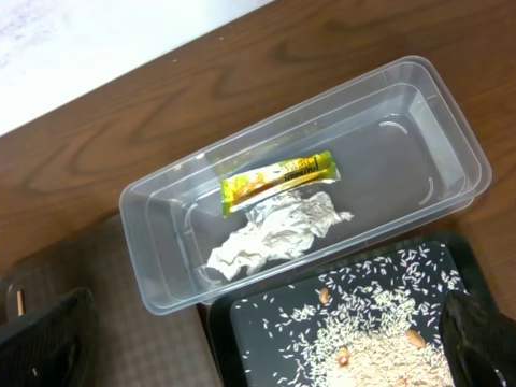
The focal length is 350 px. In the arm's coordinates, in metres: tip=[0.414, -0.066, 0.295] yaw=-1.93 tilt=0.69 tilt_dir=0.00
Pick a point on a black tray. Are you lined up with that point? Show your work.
Black tray: at (272, 288)
Going straight down, the gripper lands at: (341, 280)
Offset right in the picture ≈ -0.076 m
Offset up in the picture ≈ -0.010 m
Picture right, in the arm's axes = (cos(yaw), sin(yaw)) = (cos(-1.93), sin(-1.93)) = (-0.352, -0.936)
Picture up, in the arm's axes = (-sin(yaw), cos(yaw)) = (0.936, -0.352)
Move = offset right · picture right + offset up · picture up = -0.076 · (-0.352, -0.936) + (-0.010) · (0.936, -0.352) = (0.017, 0.075) m
Target = tip + move = (0.414, -0.066) + (0.017, 0.075) = (0.431, 0.009) m
Distance to move = √(0.017² + 0.075²) = 0.077 m
Lined up (within 0.02 m)? 0.077 ≥ 0.02, so no
